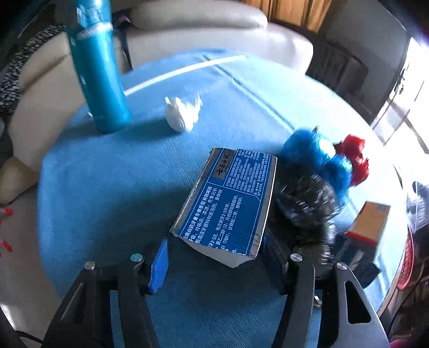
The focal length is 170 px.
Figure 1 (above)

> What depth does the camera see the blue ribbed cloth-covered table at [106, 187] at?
19.0cm
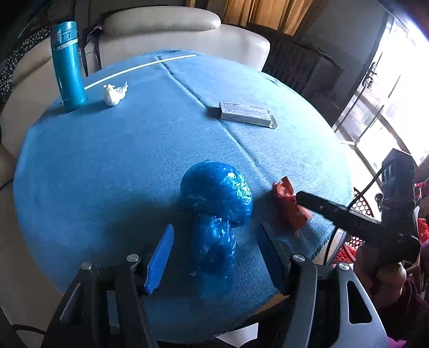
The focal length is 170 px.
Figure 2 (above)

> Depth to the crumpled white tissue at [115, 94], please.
25.3cm
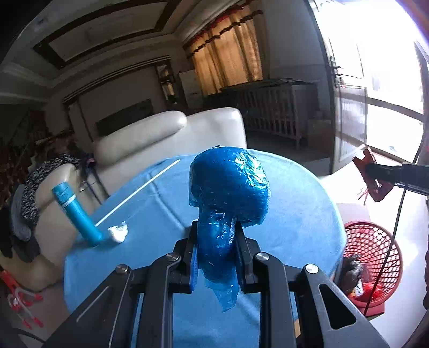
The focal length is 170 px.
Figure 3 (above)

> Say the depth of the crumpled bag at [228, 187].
10.2cm
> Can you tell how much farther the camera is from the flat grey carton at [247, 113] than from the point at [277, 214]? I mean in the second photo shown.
8.9cm
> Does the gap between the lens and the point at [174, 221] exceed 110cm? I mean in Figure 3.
no
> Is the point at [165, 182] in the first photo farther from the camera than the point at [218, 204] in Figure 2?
yes
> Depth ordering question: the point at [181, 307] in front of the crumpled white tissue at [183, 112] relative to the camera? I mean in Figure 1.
yes
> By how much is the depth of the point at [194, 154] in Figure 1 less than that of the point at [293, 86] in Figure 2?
136.9cm
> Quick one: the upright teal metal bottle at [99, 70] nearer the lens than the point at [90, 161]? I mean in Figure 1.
yes
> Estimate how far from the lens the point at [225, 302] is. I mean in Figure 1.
13.7cm
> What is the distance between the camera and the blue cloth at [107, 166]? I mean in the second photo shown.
19.1cm
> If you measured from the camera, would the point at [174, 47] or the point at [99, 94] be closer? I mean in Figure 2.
the point at [99, 94]
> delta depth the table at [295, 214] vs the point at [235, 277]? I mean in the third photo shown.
24.5cm
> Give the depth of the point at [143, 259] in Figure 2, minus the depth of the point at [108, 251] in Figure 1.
-7.6cm
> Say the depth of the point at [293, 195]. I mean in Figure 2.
19.6cm
